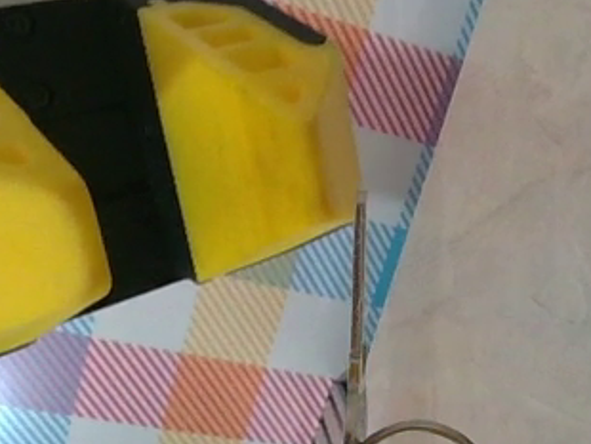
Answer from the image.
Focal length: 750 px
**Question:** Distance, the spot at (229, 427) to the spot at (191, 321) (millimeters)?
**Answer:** approx. 128 millimeters

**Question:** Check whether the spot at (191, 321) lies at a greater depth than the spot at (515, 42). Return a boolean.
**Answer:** true

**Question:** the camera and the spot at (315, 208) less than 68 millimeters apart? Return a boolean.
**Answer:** false

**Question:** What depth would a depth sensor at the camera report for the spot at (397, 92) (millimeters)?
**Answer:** approx. 707 millimeters

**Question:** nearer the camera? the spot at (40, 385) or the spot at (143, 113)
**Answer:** the spot at (143, 113)

